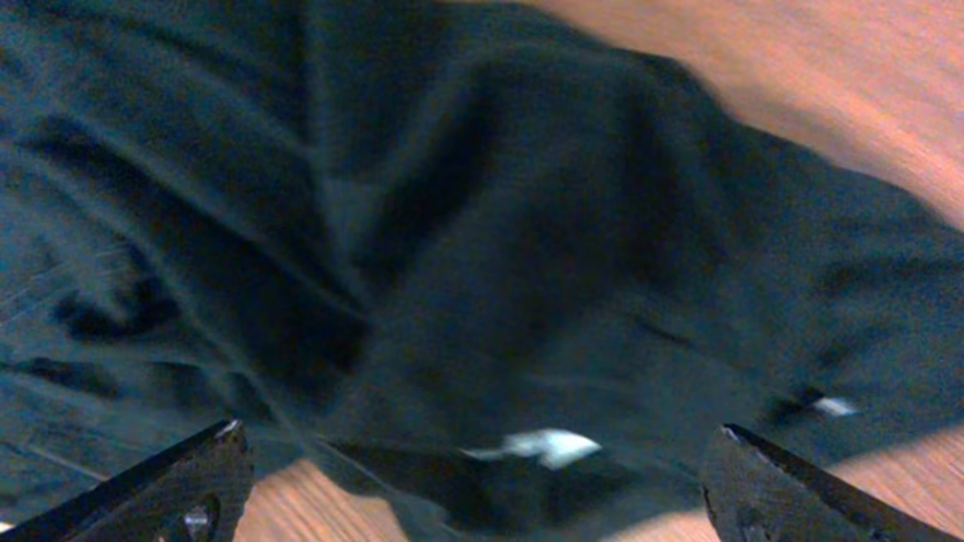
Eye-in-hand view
For this frame, decide whether the end effector is aligned with the fabric near (402,231) to within 0.6 in.
A: No B: Yes
A
Is the fabric near (402,231) beyond where the jaws end up after a 8.9 in advance along their pointing direction?
A: No B: Yes
A
